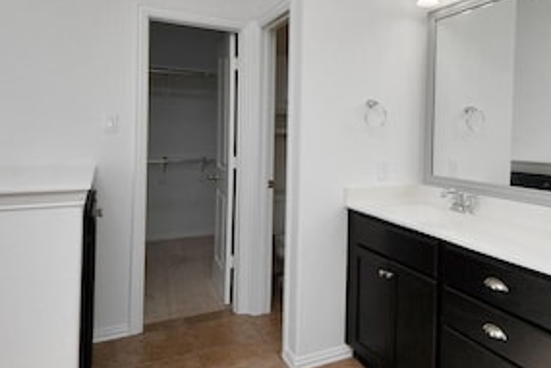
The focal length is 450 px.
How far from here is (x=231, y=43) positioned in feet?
10.8

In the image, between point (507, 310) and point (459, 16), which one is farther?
point (459, 16)

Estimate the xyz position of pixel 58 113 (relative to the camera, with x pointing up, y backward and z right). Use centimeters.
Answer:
(44, -294, -124)

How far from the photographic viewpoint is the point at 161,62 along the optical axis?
5324 mm

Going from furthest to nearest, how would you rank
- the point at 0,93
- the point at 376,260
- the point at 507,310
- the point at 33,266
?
1. the point at 0,93
2. the point at 376,260
3. the point at 33,266
4. the point at 507,310

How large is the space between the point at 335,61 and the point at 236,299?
1.90 metres

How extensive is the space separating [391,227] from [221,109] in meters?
1.95

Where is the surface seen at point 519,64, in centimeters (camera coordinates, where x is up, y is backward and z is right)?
(60, -205, 124)

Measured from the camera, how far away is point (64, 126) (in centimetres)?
296

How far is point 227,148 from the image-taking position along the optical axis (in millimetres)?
3458

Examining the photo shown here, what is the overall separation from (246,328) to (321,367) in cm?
72

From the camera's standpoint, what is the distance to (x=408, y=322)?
2124 mm

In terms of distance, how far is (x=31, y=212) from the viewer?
6.14 ft

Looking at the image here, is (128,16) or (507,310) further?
(128,16)

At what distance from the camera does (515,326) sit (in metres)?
1.52

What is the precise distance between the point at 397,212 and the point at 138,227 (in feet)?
5.57

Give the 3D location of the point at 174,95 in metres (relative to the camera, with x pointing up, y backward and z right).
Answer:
(1.04, -5.40, -1.09)

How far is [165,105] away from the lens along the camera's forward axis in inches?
212

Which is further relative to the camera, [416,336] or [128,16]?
[128,16]

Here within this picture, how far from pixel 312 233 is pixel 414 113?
954 mm

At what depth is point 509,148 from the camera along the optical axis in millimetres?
2123

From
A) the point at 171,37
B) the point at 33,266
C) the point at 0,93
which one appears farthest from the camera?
the point at 171,37

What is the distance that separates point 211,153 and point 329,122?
323 cm
